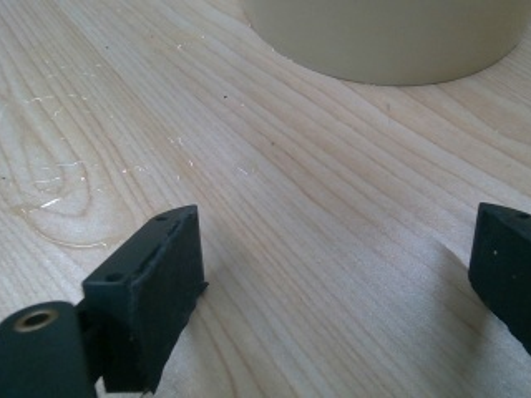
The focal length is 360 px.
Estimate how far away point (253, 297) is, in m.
0.100
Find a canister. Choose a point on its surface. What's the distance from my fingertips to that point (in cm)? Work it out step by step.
Where the fingertips would meet: pixel (333, 219), depth ~ 11.2 cm
Canister: pixel (394, 38), depth ~ 12.1 cm
Ahead = object depth - fingertip depth = 12.1 - 11.2 = 0.9 cm
Right of the fingertips ~ 2.1 cm
Down from the fingertips ~ -6.0 cm
Total distance = sqrt(ahead**2 + right**2 + down**2) = sqrt(0.9**2 + 2.1**2 + (-6.0)**2) = 6.4 cm
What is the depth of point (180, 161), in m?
0.123
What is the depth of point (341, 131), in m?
0.129
